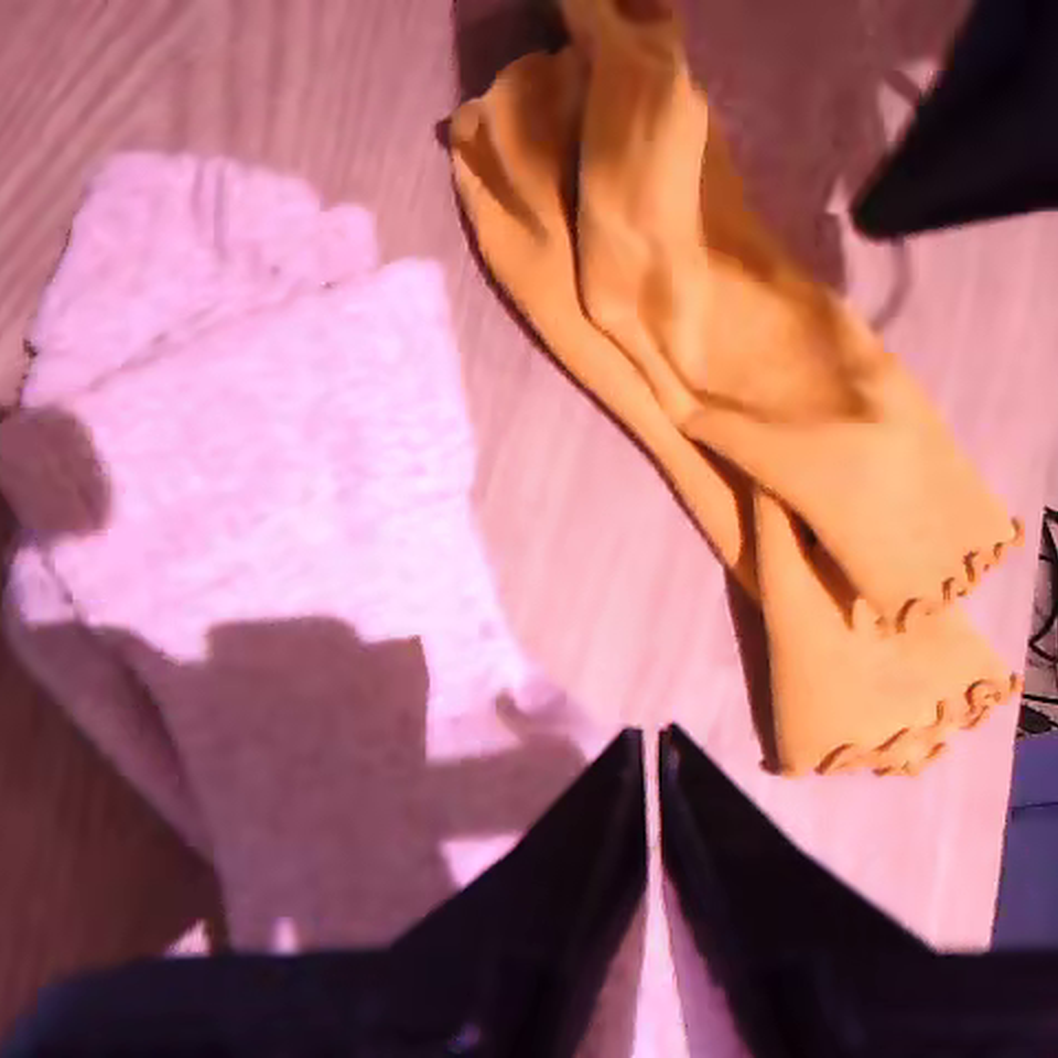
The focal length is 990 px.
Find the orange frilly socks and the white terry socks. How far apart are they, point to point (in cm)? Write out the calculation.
Orange frilly socks: pixel (779, 441), depth ≈ 26.6 cm
White terry socks: pixel (274, 441), depth ≈ 21.4 cm
Gap across the image ≈ 11.7 cm
Depth gap = 26.6 - 21.4 = 5.2 cm
Distance = √(gap across the image² + depth gap²) = √(11.7² + 5.2²) = 12.8 cm
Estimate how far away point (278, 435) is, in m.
0.214
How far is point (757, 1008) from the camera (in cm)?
7.3
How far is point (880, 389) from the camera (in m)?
0.276
